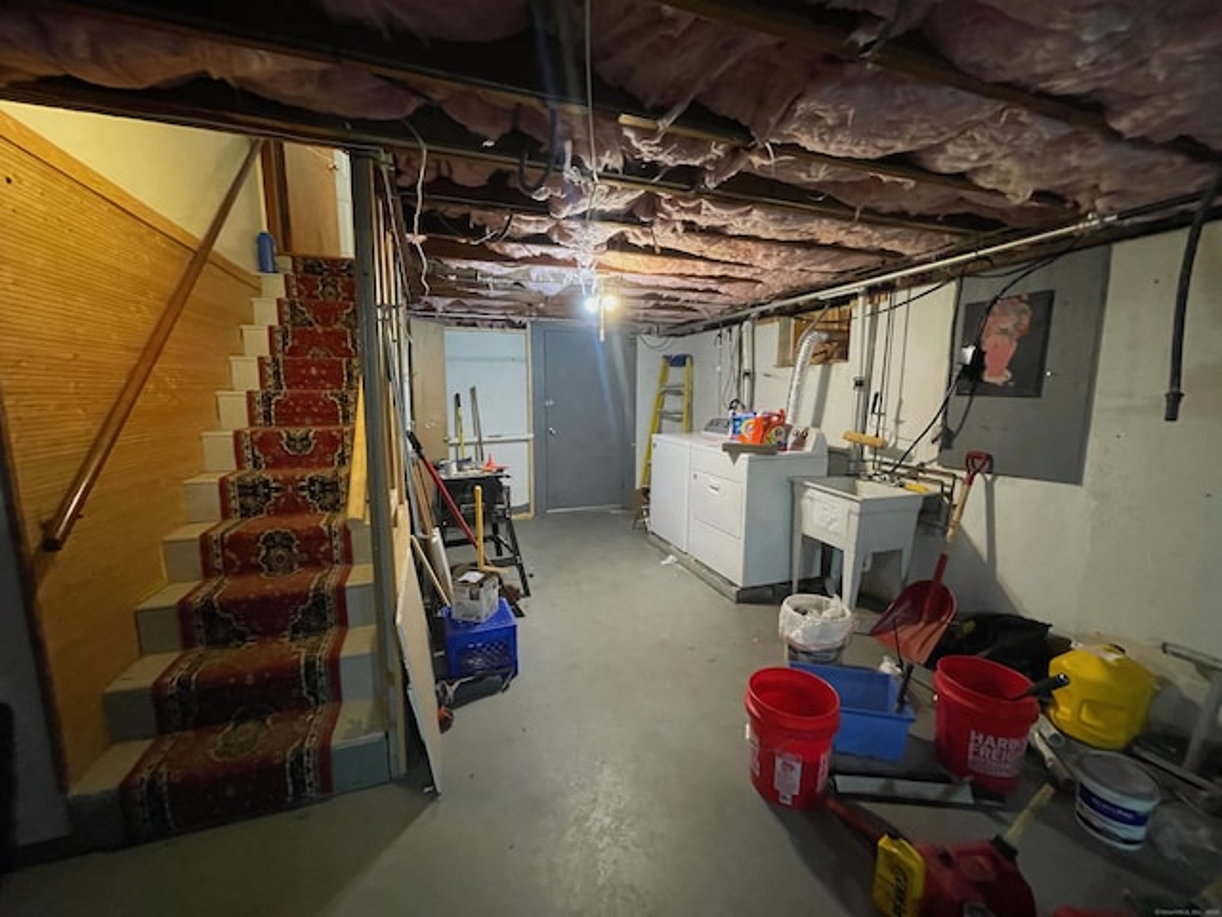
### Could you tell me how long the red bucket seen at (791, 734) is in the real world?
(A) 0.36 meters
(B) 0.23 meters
A

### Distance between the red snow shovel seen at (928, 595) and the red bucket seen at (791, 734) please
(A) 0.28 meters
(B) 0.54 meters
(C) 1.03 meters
C

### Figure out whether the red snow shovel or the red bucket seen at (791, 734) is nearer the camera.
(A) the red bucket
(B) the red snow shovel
A

